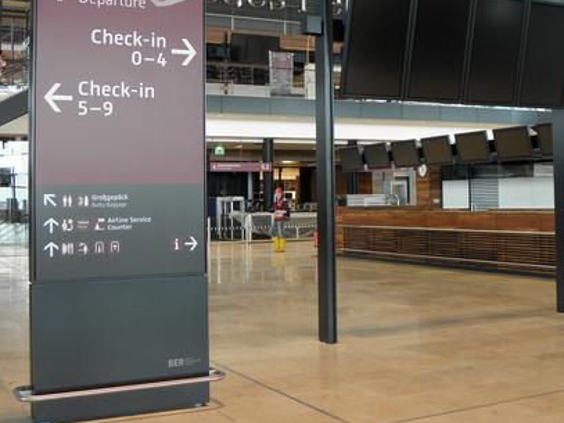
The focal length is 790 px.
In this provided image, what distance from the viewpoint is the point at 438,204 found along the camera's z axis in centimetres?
1521

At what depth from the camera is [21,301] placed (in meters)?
10.3

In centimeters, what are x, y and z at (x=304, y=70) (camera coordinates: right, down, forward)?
(67, -424, 2359)

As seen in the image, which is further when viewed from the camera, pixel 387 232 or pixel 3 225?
pixel 3 225

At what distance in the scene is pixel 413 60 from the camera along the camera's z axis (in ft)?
23.0

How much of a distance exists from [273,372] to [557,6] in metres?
4.71

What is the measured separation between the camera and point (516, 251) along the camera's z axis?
11.7m

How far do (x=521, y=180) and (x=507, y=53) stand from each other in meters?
6.09

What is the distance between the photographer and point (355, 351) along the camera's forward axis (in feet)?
20.6

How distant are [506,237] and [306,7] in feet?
20.4

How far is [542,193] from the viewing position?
41.6 ft

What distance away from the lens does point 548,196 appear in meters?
12.6

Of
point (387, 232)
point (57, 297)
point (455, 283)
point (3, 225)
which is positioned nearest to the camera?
point (57, 297)

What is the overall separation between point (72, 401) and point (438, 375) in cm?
227

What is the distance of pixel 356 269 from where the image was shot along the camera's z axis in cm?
1398

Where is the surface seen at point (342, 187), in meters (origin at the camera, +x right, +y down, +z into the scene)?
(2.41, -0.93, 31.14)

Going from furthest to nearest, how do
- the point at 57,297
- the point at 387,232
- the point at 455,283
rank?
the point at 387,232
the point at 455,283
the point at 57,297

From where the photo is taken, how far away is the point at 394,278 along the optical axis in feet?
39.9

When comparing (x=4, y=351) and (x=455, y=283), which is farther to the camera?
(x=455, y=283)

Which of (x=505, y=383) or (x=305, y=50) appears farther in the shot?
(x=305, y=50)

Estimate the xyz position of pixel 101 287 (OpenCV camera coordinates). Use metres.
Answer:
(-0.97, 0.41, 4.52)

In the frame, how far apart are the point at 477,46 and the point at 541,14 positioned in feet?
2.91

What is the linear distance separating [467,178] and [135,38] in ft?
35.1
